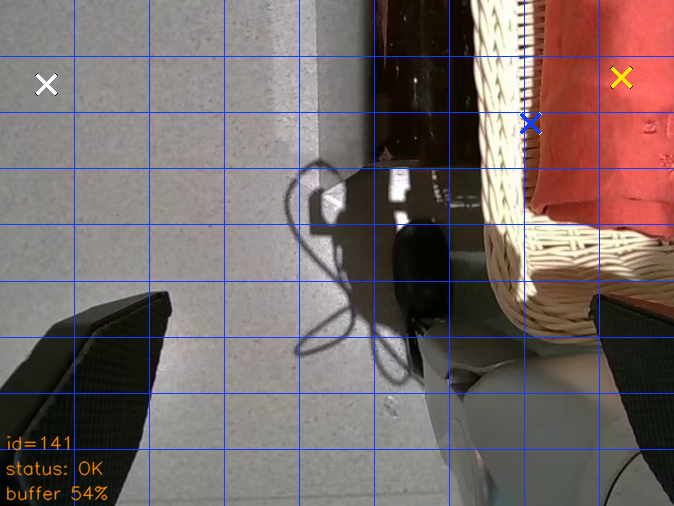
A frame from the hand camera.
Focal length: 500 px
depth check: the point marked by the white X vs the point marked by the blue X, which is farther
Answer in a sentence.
That would be the point marked by the white X.
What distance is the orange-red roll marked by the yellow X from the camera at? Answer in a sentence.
Its depth is about 0.22 m.
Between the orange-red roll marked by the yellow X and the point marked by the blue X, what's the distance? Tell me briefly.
Approximately 0.04 m.
